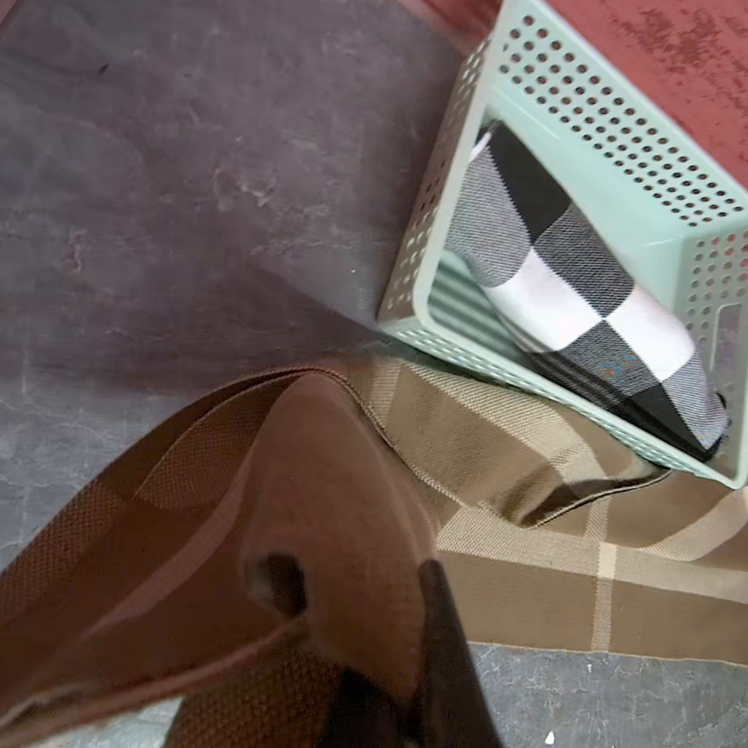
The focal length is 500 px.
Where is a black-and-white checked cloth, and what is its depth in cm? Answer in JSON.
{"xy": [601, 339], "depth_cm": 38.3}
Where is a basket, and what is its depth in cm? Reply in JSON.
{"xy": [686, 227], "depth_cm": 53.1}
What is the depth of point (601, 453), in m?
0.40
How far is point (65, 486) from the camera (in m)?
0.27
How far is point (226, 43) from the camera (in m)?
0.34
